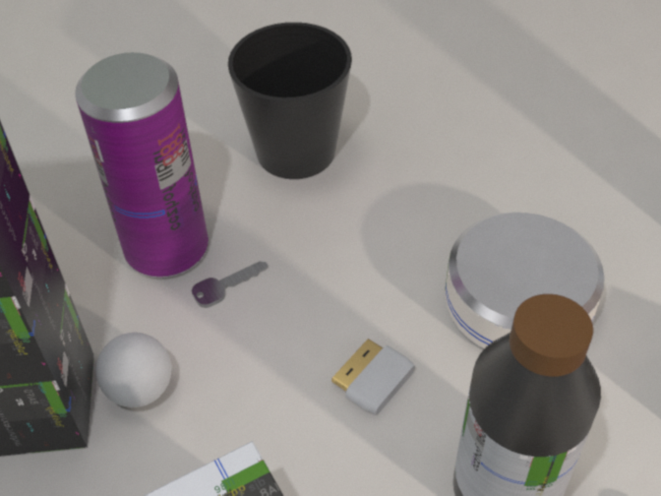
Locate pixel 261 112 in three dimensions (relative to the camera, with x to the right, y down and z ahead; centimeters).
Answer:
(-4.2, -8.2, 54.7)

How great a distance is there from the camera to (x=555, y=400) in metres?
0.358

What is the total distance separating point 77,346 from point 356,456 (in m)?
0.157

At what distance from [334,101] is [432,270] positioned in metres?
0.118

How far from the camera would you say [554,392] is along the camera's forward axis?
1.168ft

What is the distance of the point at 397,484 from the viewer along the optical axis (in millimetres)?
459

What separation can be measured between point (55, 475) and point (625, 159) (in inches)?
15.92

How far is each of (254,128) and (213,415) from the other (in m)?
0.185

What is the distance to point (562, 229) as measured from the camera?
0.519 meters

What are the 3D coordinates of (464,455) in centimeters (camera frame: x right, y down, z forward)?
(6.2, 9.5, 41.7)

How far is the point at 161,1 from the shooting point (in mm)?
730

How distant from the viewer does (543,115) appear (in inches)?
24.90

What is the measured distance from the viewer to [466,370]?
501 mm

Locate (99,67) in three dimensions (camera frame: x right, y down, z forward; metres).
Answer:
(-0.120, -0.094, 0.466)

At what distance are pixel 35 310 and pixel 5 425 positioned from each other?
3.28 inches

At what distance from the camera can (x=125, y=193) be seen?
487mm

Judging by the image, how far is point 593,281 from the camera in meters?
0.495
